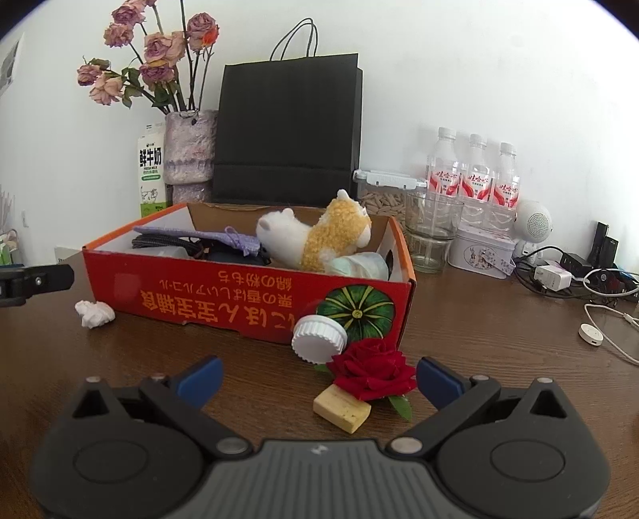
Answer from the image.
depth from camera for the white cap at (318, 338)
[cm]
20.9 cm

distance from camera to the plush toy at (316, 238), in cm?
32.7 cm

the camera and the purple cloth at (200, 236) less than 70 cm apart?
Yes

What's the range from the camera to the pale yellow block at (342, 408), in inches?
6.9 in

